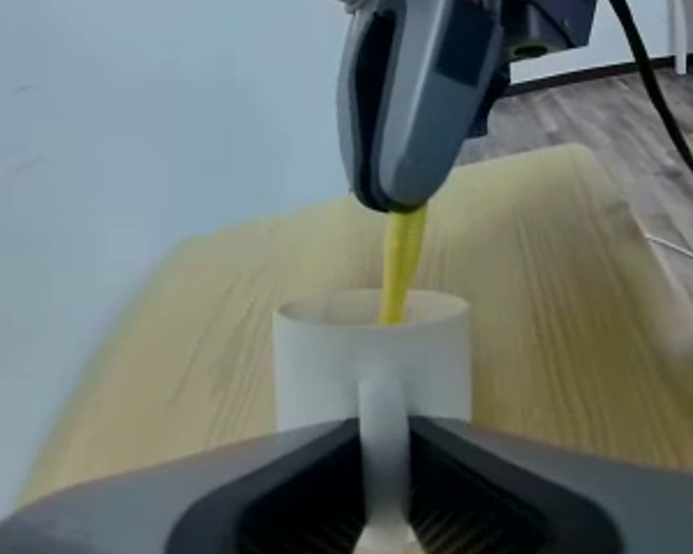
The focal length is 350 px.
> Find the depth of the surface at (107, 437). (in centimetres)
About 30.1 cm
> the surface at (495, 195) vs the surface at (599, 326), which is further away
The surface at (495, 195)
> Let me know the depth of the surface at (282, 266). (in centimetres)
About 38.2 cm
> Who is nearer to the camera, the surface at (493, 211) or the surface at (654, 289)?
The surface at (654, 289)
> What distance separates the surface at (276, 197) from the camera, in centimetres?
About 88.1 cm
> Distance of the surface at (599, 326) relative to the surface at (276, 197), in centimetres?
About 81.1 cm
